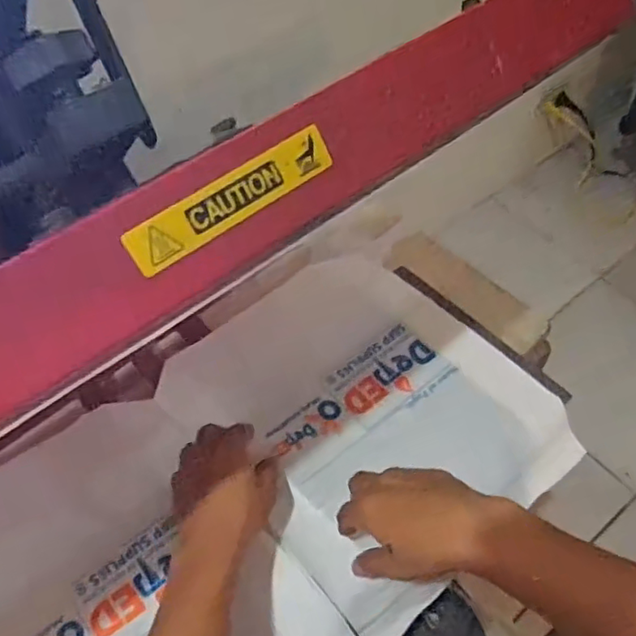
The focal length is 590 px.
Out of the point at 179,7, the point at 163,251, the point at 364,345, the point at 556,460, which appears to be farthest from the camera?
the point at 179,7

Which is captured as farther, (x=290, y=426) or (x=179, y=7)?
(x=179, y=7)

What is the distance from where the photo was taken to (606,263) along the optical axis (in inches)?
59.75

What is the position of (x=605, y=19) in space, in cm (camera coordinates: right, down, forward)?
(17.8, -17.6, 39.5)

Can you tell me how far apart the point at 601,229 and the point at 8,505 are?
143.0cm

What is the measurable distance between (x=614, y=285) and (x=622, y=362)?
21.0 cm

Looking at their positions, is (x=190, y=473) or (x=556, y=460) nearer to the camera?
(x=190, y=473)

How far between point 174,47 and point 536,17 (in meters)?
0.562

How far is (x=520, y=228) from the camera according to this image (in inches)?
63.84

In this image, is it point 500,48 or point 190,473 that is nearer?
point 500,48

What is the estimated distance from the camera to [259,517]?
0.465 m

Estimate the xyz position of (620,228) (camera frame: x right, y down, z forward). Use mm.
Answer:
(741, -200, 1476)

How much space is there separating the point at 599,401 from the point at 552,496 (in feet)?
1.729

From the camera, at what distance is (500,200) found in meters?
1.621

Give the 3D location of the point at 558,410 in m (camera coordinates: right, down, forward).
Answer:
(0.260, 0.105, 0.618)

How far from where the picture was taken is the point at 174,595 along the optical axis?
390mm

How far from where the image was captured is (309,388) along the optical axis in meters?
0.645

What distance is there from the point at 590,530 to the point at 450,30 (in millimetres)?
1122

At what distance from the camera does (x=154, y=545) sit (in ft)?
1.796

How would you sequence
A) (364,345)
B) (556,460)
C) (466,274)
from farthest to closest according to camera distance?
(466,274) → (364,345) → (556,460)

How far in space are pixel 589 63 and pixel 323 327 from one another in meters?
1.107

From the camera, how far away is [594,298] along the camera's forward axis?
1.580m

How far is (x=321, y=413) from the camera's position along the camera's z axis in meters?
0.626
